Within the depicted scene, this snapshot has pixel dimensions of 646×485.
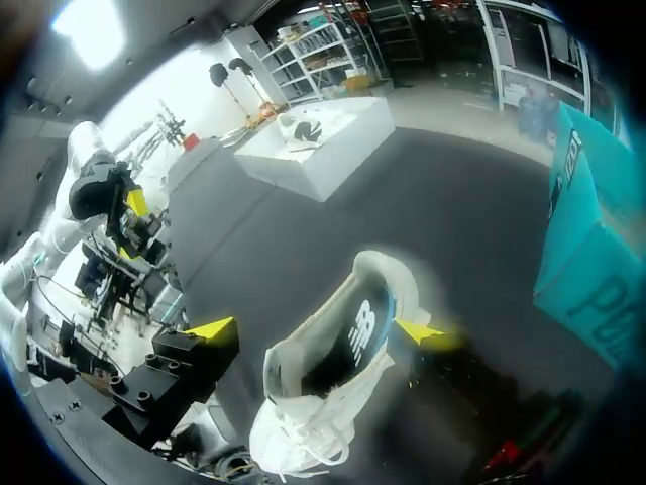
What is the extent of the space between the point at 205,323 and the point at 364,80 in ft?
11.449

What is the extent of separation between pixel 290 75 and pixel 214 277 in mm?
5046

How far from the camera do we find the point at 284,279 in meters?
0.347

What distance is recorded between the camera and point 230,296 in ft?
1.256

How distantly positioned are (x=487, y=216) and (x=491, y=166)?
0.130 metres

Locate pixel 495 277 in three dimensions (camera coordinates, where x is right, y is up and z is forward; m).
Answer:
(0.221, -0.040, 0.193)

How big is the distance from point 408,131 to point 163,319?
2.141 m

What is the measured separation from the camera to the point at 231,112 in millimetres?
3572

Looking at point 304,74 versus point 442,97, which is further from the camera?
point 304,74

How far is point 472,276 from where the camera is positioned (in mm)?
211

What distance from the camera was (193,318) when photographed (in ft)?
1.317

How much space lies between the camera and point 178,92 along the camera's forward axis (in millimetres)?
2653

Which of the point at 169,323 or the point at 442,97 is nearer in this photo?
the point at 169,323

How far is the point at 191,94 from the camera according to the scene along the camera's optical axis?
2.848 m

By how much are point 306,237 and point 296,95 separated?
199.20 inches

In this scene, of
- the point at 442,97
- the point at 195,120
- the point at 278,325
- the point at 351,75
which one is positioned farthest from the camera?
the point at 195,120

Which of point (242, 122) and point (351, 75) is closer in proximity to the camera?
point (351, 75)

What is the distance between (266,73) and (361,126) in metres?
4.974

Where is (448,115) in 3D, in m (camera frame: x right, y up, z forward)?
(1.411, 1.382, 1.640)

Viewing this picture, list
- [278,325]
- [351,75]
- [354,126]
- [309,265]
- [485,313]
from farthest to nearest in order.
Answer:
[351,75] → [354,126] → [309,265] → [278,325] → [485,313]

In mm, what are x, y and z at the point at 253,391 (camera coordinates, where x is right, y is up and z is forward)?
(-93, -216, 251)

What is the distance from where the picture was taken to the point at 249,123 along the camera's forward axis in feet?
12.897

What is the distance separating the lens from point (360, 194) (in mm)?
378
